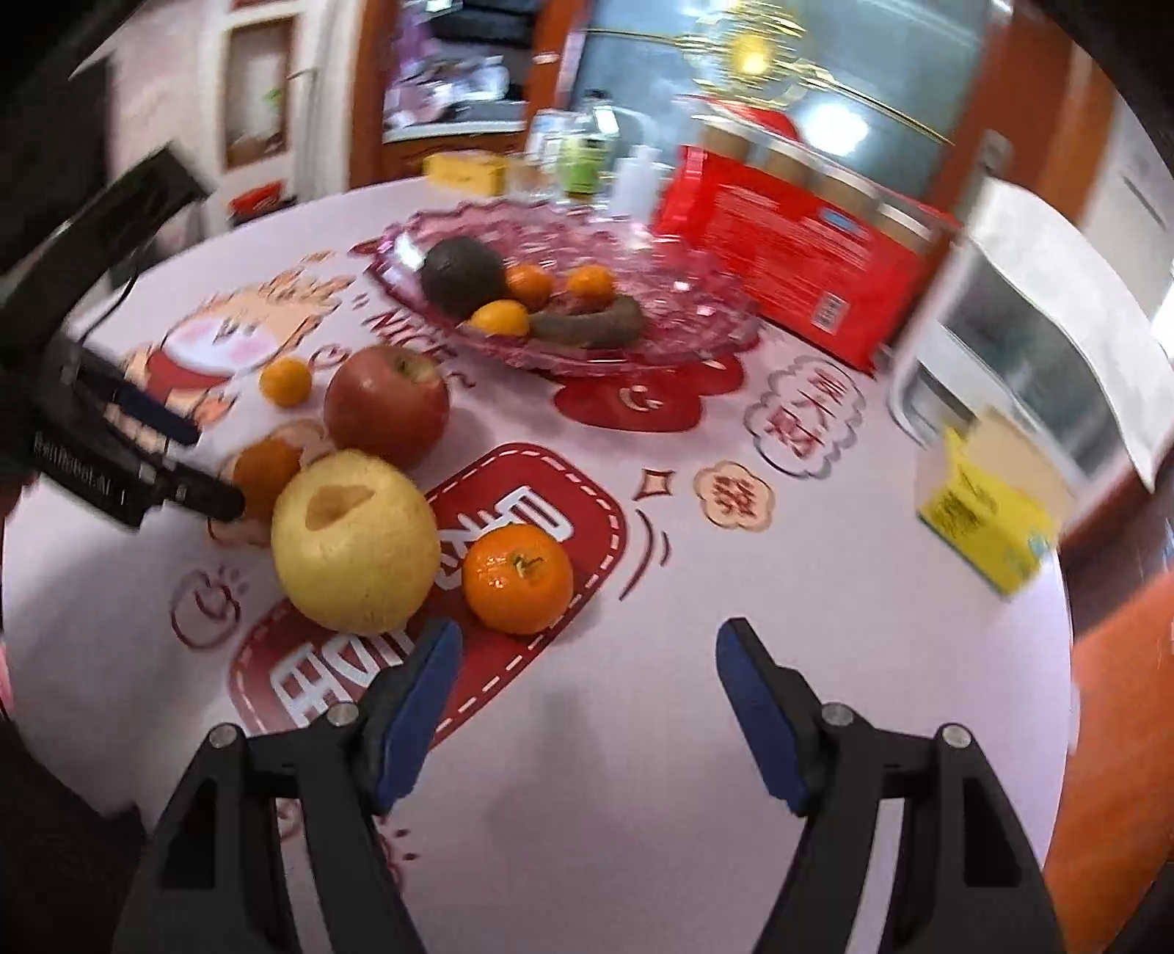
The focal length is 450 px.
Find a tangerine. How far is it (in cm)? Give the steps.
Location: (519, 577)
Endpoints: (494, 529), (541, 632)
Span in pixels = sqrt((541 - 494)^2 + (632 - 529)^2) = 113 px
Actual span: about 4.4 cm
Distance from the camera = focal length * actual span / span in pixels = 450 * 4.4 / 113 = 17.5 cm
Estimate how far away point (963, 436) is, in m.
0.307
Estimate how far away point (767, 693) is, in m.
0.083
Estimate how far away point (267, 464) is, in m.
0.170
